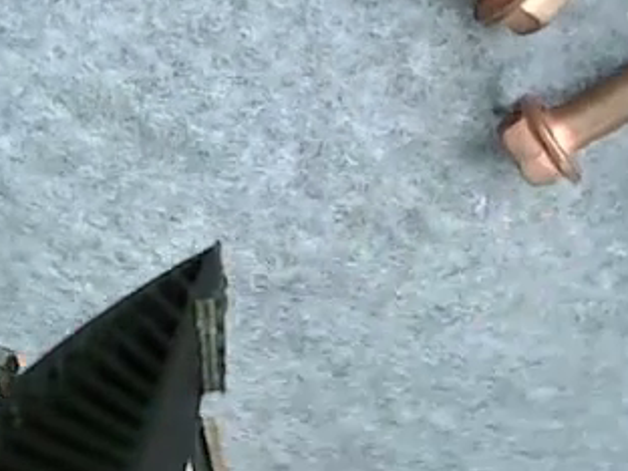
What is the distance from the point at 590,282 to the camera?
0.212 m

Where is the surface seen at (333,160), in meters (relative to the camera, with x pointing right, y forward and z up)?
(0.004, 0.195, 0.016)

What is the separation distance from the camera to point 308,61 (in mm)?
181

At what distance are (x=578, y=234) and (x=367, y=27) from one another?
6.8 cm

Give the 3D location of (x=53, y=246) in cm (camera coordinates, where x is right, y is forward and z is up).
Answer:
(-6.2, 21.6, -0.3)

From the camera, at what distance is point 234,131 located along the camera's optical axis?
192 millimetres

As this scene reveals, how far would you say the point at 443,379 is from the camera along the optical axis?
0.234 m

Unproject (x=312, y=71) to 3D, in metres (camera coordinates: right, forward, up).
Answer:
(0.000, 0.182, 0.033)

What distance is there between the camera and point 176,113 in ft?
0.624

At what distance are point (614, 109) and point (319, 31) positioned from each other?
0.058m

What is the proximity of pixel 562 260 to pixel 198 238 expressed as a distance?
0.271 feet

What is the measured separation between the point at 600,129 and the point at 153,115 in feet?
0.296

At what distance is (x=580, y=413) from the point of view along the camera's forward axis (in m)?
0.238

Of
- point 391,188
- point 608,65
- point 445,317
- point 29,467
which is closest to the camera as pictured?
point 29,467

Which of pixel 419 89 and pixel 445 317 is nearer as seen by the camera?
pixel 419 89

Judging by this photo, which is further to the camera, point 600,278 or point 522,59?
point 600,278

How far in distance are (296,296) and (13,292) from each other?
0.071 m

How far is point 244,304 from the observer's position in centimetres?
22.4

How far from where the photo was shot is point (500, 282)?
0.213 metres

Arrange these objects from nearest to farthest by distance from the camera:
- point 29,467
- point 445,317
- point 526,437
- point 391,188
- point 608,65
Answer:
point 29,467 → point 608,65 → point 391,188 → point 445,317 → point 526,437

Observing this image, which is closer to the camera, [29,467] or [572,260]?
[29,467]

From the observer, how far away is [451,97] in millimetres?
184

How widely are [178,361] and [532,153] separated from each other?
0.091m
